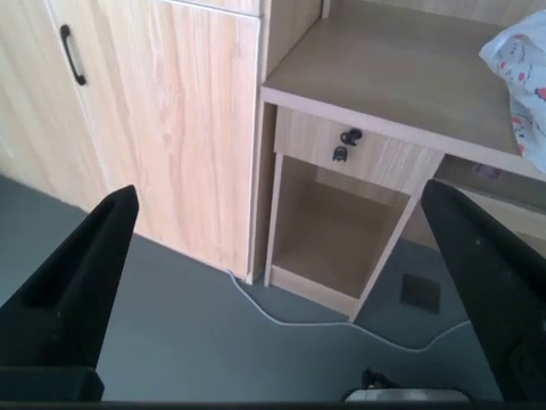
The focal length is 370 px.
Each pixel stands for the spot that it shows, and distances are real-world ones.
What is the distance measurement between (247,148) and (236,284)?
0.51m

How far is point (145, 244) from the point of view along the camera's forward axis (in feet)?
3.76

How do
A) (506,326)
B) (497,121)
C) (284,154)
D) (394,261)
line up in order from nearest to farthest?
(506,326) < (497,121) < (284,154) < (394,261)

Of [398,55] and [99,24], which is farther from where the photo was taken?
[398,55]

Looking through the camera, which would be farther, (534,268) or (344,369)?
(344,369)

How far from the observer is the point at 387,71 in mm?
688

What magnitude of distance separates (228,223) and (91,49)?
47.0 centimetres

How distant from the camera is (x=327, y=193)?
1.20 m

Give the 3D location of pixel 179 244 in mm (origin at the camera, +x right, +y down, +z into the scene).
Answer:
(-266, 112, 1058)

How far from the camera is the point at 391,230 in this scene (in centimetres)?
80.6

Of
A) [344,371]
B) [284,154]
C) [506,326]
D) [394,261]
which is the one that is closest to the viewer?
[506,326]

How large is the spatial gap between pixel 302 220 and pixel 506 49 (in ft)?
2.10

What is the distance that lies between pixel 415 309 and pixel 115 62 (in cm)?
101.0

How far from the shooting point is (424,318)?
3.625ft

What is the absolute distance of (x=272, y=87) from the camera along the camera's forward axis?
2.064 feet

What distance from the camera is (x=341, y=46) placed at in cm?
73.5

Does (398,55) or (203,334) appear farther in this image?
(203,334)

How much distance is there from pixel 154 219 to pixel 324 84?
1.999ft

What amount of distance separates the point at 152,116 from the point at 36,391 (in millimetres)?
756

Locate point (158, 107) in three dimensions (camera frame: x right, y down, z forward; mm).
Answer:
(-225, -194, 734)

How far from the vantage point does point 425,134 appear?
0.59 metres

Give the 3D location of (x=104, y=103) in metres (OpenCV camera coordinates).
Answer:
(-0.359, -0.218, 0.780)

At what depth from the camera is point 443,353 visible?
41.17 inches
